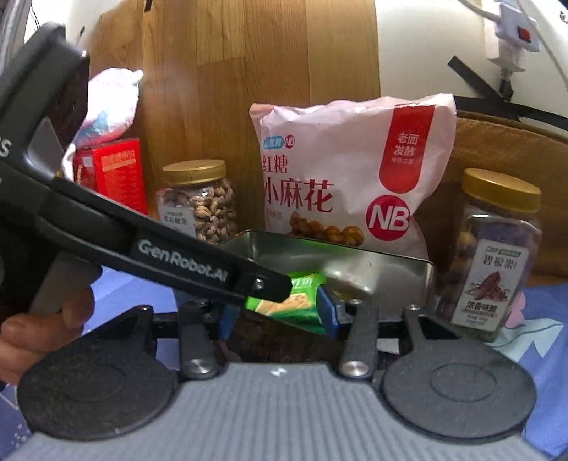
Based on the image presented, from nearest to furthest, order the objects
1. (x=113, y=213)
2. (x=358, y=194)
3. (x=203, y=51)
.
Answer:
(x=113, y=213) < (x=358, y=194) < (x=203, y=51)

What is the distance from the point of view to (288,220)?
29.3 cm

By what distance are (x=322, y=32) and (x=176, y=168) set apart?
10.24 inches

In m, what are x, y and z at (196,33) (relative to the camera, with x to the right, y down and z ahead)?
(-0.125, -0.301, 0.317)

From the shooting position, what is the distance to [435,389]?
4.2 centimetres

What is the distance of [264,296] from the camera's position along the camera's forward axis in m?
0.107

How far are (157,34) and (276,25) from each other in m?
0.241

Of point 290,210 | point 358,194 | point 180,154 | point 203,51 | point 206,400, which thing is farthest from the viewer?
point 180,154

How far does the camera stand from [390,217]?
0.229 m

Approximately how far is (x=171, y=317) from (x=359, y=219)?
0.199m

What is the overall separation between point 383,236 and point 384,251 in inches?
0.57

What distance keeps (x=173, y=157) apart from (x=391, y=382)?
0.457m

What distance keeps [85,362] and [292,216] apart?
0.833ft

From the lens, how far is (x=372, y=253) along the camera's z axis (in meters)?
0.235

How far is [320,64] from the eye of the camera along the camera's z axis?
0.277 m

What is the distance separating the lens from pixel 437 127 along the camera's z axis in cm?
20.6

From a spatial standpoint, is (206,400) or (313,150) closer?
(206,400)

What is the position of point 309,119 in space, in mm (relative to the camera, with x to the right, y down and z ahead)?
(34, -111, 259)

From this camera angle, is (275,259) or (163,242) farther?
(275,259)

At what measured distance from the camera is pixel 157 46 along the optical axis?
14.03 inches

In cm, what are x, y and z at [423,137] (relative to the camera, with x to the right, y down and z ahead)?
(14.1, -8.6, 21.6)

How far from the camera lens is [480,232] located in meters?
0.182

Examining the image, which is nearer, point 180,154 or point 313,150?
point 313,150
